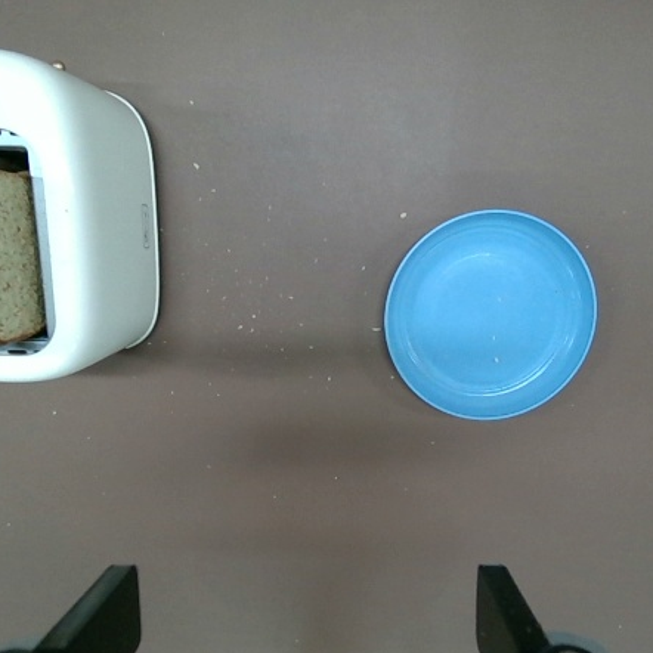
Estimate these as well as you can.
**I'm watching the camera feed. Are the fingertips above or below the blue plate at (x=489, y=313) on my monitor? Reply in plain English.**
In the shot, the fingertips are below the blue plate at (x=489, y=313).

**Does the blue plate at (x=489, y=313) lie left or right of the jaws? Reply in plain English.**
The blue plate is positioned to the gripper's right.

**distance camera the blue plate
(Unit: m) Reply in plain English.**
In this image, the depth of the blue plate is roughly 0.550m.

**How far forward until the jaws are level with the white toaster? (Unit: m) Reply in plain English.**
Along the tool axis, the white toaster sits beyond the tool tip by 0.269m.

